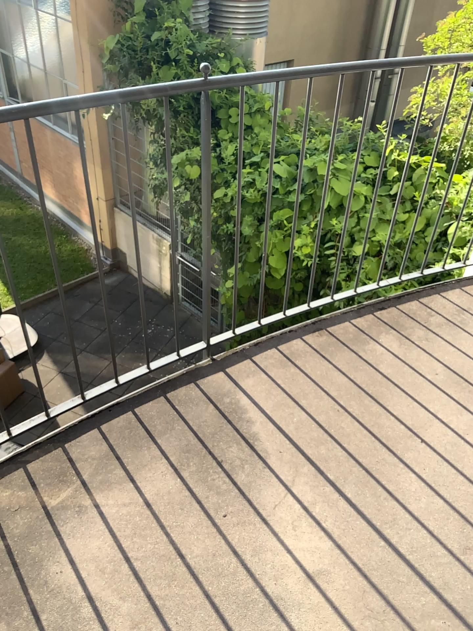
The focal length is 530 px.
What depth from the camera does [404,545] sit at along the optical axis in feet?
4.95

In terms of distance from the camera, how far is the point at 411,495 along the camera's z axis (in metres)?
1.64

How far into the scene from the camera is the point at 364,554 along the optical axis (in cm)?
148

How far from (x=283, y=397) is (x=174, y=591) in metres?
0.78

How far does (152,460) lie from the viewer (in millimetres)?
1684

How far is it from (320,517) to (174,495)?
0.44 m

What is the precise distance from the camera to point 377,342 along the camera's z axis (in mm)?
2199

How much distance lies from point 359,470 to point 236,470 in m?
0.40

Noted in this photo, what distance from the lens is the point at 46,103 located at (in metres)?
1.23

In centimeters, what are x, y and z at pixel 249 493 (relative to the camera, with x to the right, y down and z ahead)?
(3, 55, 161)

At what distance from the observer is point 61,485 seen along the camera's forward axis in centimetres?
160

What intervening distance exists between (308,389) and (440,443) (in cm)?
49

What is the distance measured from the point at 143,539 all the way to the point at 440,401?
1.17 metres

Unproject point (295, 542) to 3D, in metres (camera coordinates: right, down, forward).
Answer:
(0.16, 0.65, 1.50)

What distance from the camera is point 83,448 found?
1.71 meters

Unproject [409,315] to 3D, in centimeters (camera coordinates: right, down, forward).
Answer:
(76, 1, 234)

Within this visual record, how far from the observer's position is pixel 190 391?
6.35 feet

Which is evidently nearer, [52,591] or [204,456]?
[52,591]

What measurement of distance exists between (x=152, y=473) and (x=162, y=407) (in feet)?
0.90
